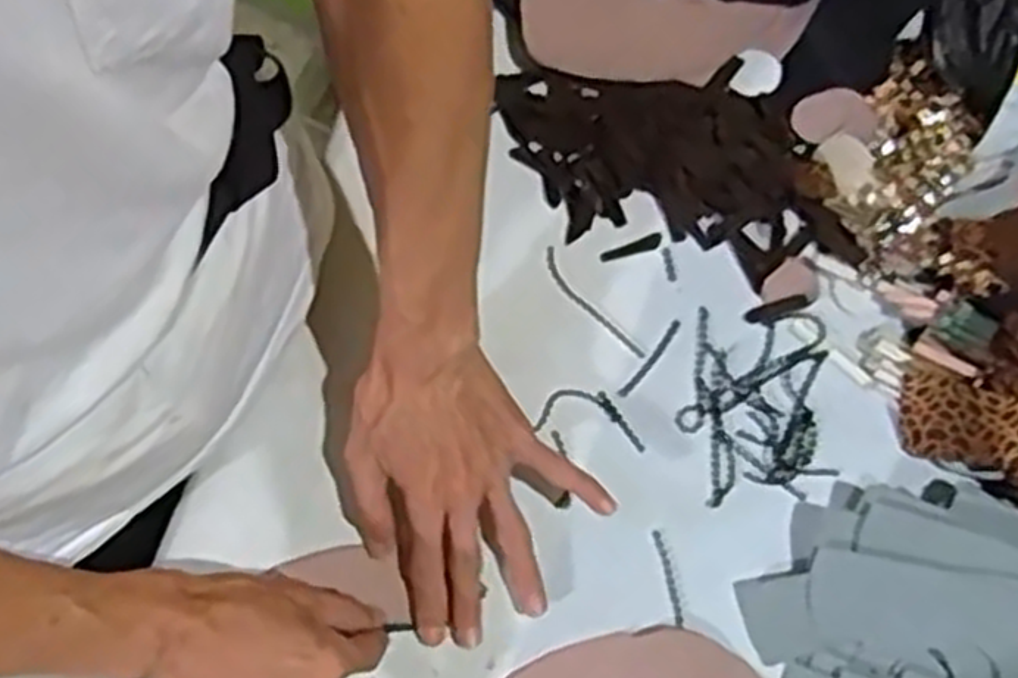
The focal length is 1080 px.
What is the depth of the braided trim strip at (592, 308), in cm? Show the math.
Edges: (546, 249), (641, 359)
True size ≈ 9.1 cm
Apparent size = √((641 - 546)² + (359 - 249)²) = 145 px
Distance = focal length × true size / apparent size = 1080 × 9.1 / 145 = 67.8 cm
